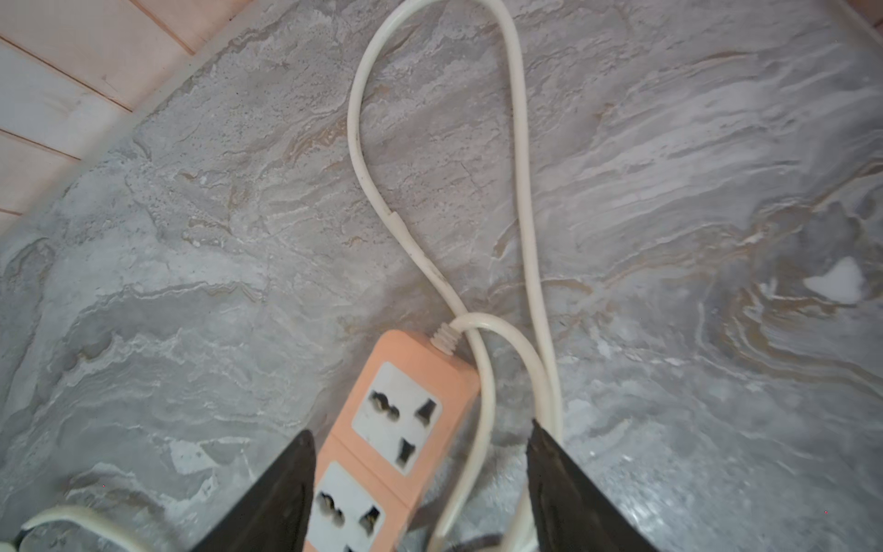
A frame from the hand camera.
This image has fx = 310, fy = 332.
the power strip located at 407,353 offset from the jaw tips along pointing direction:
50 mm
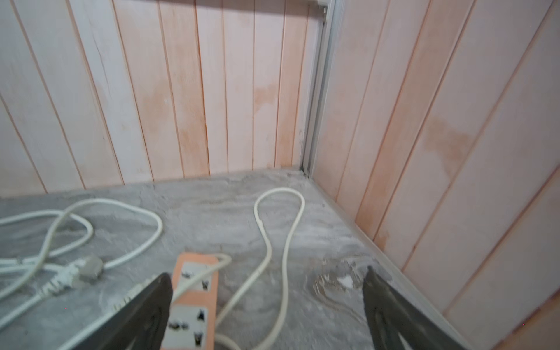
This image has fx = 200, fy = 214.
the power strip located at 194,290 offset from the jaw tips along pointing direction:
64 mm
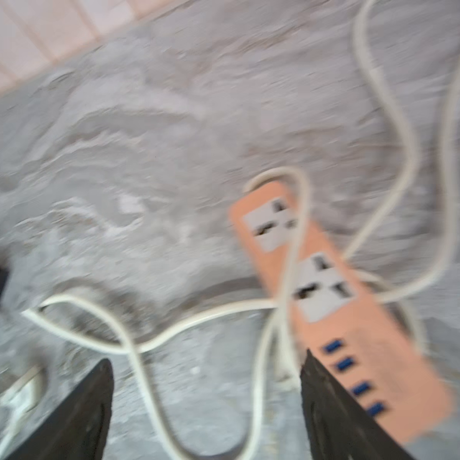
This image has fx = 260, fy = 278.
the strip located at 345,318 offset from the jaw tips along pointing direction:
54 mm
